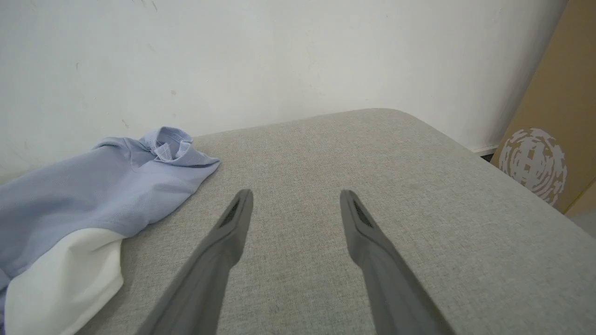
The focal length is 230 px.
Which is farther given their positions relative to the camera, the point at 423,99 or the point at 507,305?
the point at 423,99

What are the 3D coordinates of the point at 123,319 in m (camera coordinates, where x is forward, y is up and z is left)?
(0.150, -0.104, 0.117)

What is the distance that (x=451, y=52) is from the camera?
0.540m

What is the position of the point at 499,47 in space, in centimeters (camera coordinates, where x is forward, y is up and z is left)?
(55.4, 30.2, -51.2)

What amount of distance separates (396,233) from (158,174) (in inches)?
9.44

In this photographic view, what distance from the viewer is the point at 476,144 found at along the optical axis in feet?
2.435

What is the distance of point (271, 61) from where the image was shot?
47.8 centimetres

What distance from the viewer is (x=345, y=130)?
0.358 meters

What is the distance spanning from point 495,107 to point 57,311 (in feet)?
3.133

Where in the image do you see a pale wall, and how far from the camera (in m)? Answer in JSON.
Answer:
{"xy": [279, 56], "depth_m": 0.475}

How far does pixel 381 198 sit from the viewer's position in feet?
0.748

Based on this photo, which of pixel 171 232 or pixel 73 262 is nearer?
pixel 73 262

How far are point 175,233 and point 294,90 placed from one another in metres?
0.412

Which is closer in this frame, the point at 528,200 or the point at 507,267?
the point at 507,267

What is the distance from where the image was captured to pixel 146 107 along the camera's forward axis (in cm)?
48.5

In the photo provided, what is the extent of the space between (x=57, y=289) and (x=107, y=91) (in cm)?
45.1

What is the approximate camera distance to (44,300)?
13.7cm

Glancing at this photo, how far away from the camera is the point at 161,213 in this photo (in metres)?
0.214

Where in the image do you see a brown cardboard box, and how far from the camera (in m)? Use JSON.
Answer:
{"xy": [549, 140], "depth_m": 0.551}
